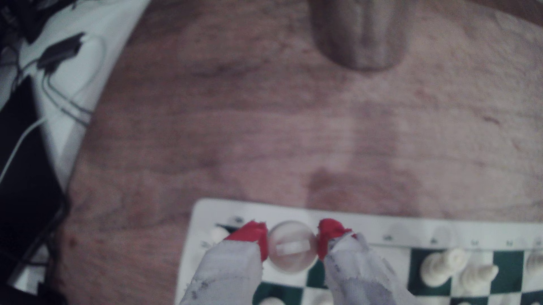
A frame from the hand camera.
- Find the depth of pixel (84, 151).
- 319 mm.
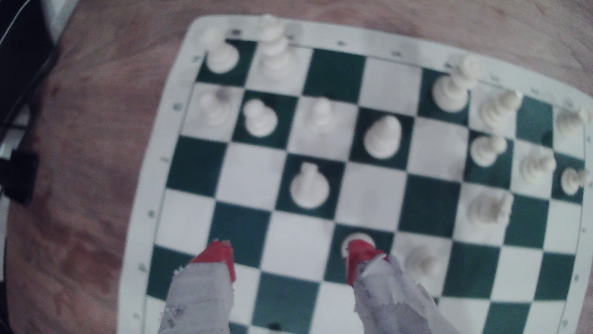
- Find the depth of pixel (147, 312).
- 222 mm.
